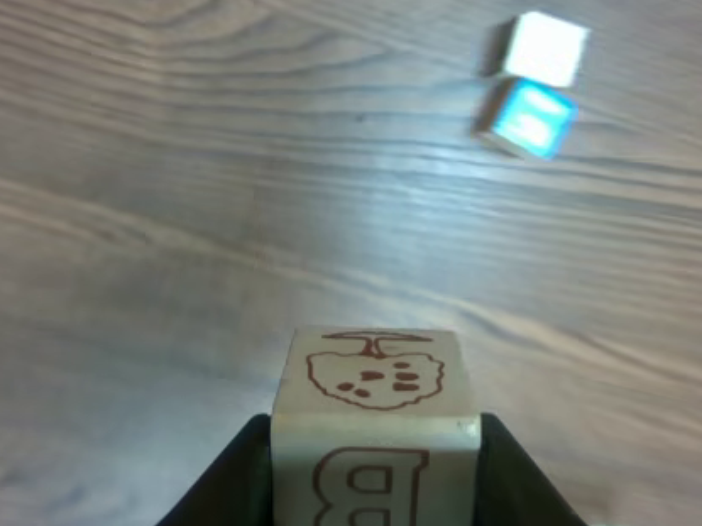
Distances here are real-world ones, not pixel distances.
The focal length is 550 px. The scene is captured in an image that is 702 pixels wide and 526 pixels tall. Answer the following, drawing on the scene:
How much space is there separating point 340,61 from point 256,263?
0.385 feet

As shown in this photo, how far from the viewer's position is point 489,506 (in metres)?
0.074

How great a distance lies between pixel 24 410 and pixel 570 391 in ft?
1.037

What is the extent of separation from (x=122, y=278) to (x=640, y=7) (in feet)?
1.049

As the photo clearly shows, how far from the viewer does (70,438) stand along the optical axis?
1.040 ft

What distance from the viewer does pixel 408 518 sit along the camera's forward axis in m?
0.085

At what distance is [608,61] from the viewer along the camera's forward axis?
296 millimetres

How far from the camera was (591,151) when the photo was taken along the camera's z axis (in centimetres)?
30.4

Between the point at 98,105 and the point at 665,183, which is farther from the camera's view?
the point at 665,183

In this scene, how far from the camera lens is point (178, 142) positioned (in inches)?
11.48

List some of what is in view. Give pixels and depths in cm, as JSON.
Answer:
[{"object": "lettered block", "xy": [371, 381], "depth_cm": 9.1}]

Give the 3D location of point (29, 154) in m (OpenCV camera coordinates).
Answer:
(-0.168, -0.057, 0.288)

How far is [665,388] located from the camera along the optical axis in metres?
0.332

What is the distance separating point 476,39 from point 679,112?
0.125 m

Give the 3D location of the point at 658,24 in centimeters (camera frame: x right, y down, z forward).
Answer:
(17.0, -13.2, 29.5)

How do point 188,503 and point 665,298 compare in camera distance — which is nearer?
point 188,503

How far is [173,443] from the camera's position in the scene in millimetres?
321

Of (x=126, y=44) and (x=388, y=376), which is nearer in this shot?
(x=388, y=376)
